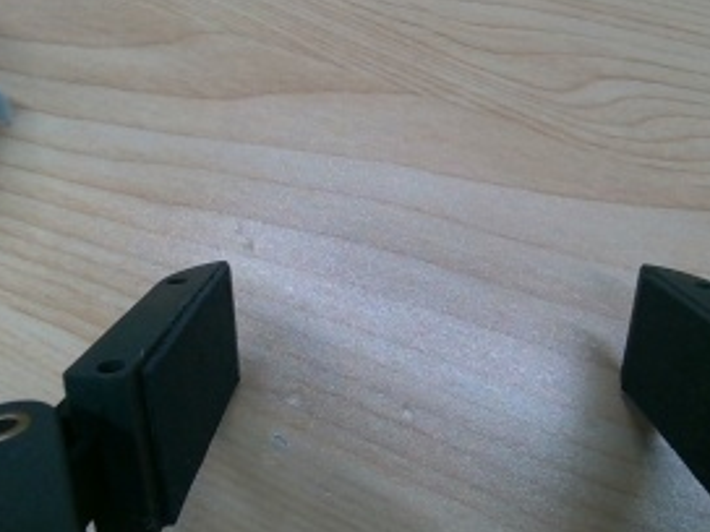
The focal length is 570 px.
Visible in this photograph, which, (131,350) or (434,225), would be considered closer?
(131,350)

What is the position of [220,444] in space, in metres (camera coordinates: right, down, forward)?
(-0.023, 0.031, 0.097)

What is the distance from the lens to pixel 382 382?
101 millimetres

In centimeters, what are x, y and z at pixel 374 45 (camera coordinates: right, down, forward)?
(0.5, -5.6, 14.5)

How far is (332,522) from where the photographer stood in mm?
90

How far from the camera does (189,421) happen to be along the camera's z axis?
0.072 meters

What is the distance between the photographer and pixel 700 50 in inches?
5.49

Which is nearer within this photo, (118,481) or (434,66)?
(118,481)

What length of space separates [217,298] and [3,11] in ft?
0.425

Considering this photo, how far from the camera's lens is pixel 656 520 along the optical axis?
3.43 inches

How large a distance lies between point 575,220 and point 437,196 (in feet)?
0.096

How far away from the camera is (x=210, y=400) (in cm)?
8.0

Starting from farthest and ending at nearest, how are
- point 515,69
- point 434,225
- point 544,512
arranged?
point 515,69 > point 434,225 > point 544,512

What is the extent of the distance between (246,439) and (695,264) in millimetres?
93

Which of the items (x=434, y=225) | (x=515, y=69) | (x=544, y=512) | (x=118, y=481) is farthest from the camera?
(x=515, y=69)

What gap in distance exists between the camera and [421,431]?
9.6cm

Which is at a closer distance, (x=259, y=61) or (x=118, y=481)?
(x=118, y=481)

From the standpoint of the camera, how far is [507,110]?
132 mm

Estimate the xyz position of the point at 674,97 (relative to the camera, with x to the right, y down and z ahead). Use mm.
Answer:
(76, -40, 132)

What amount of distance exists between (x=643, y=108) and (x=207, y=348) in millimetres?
114

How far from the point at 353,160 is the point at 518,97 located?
43mm

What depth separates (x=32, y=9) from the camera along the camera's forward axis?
0.157m

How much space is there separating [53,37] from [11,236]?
61mm
